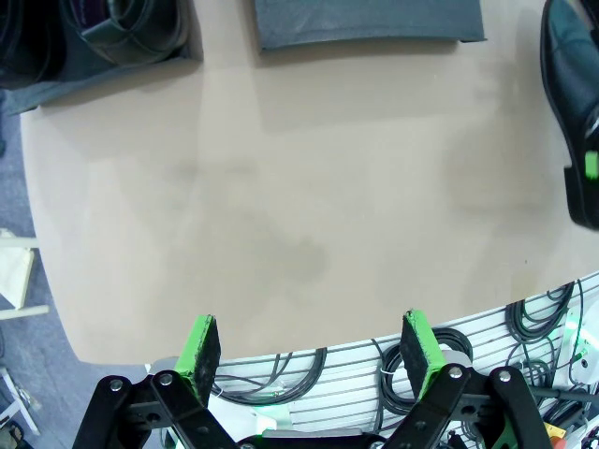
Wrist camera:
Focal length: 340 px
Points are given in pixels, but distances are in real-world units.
the spot at pixel (384, 95)–the spot at pixel (9, 253) distance = 157.5 centimetres
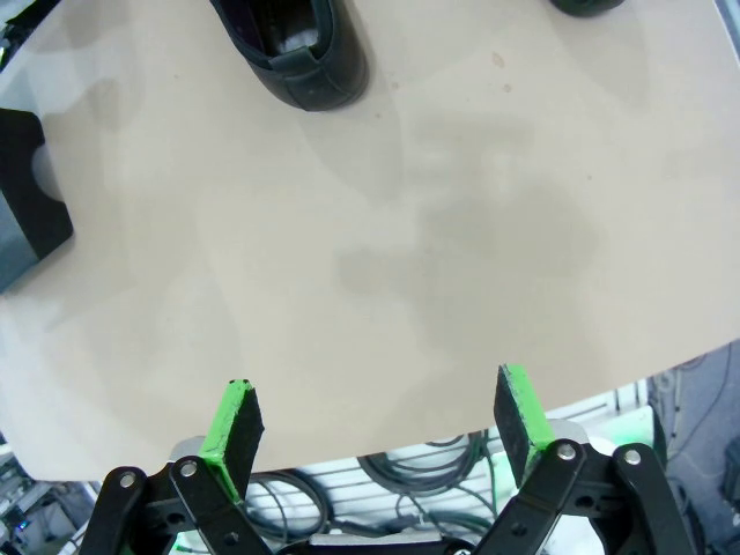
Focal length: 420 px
the spot at pixel (630, 174)–the spot at pixel (516, 320) distance = 14.8 centimetres
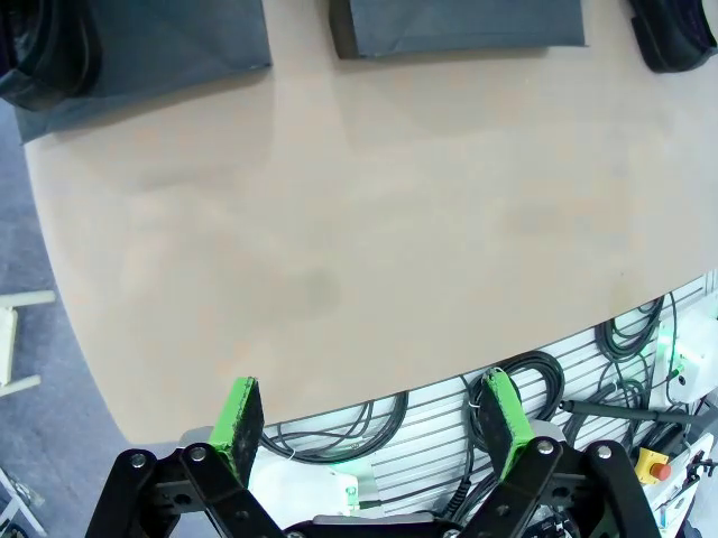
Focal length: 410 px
the spot at pixel (386, 327)–the spot at pixel (327, 405) distance = 9.9 centimetres
